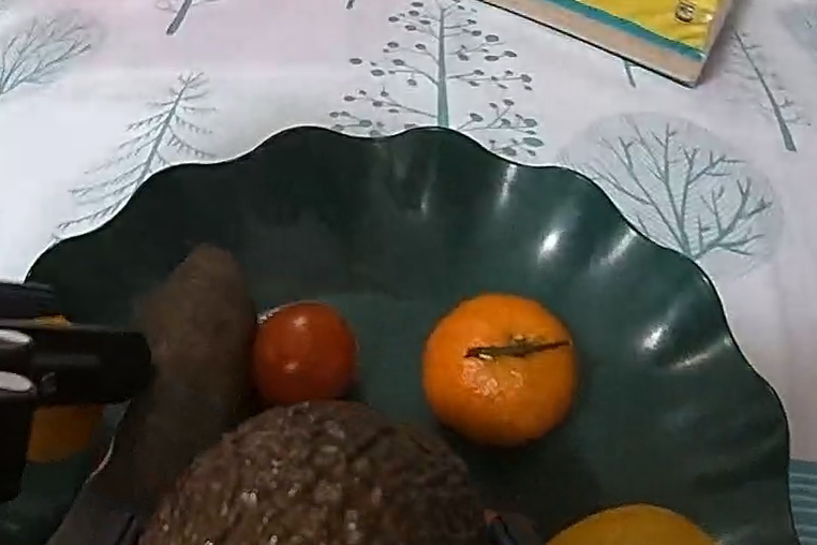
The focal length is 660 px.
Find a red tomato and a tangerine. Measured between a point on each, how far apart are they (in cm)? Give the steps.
Red tomato: at (305, 352), depth ~ 16.5 cm
Tangerine: at (498, 368), depth ~ 14.9 cm
Difference in the image plane ~ 4.5 cm
Depth difference = 16.5 - 14.9 = 1.6 cm
Total distance = sqrt(difference in the image plane**2 + depth difference**2) = sqrt(4.5**2 + 1.6**2) = 4.8 cm
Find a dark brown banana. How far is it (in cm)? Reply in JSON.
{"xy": [190, 355], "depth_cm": 16.1}
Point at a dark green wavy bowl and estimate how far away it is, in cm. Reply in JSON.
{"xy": [538, 183], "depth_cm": 18.8}
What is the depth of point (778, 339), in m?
0.180
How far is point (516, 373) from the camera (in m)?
0.148
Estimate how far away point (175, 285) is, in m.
0.176
